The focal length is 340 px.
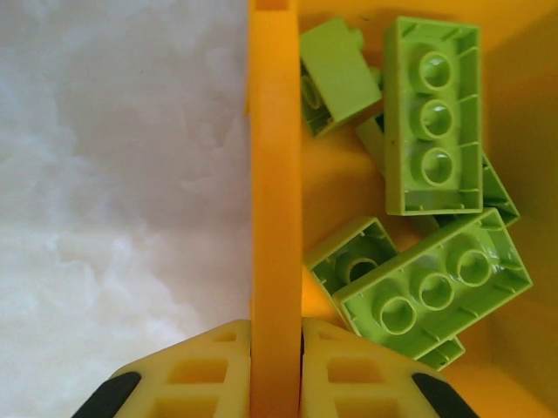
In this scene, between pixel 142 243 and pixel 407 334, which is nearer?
pixel 407 334

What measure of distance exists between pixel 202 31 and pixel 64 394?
163 mm

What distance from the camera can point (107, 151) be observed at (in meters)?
0.141

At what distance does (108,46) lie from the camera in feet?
0.460

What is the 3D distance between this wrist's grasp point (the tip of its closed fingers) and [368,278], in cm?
3.7

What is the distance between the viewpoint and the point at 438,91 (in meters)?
0.107

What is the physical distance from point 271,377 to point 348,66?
3.65 inches

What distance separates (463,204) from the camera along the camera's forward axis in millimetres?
111

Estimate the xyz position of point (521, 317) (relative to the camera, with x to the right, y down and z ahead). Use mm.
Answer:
(91, 38, 123)

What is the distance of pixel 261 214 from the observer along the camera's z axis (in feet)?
0.197

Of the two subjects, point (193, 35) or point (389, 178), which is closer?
point (389, 178)

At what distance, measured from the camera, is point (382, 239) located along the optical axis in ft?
0.396

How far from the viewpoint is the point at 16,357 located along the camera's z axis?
0.139m

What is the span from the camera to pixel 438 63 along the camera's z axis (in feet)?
0.348

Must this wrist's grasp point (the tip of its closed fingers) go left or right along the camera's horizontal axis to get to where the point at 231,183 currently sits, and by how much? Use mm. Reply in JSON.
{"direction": "left", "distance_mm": 19}

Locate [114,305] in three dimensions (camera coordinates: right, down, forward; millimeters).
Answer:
(-66, 39, 142)

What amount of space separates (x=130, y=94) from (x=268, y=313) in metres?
0.119

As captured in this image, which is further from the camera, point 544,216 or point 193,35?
point 193,35

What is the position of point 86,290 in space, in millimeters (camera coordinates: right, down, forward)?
(-77, 33, 141)

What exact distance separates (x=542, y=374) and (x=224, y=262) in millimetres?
123

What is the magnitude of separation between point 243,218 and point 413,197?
2.72 inches

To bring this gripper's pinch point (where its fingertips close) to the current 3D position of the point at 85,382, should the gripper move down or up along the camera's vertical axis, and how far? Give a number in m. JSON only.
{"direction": "down", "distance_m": 0.037}

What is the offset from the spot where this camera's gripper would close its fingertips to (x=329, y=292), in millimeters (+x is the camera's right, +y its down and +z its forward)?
(19, -5, 30)

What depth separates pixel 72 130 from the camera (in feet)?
0.457

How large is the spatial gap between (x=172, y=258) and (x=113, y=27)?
99mm
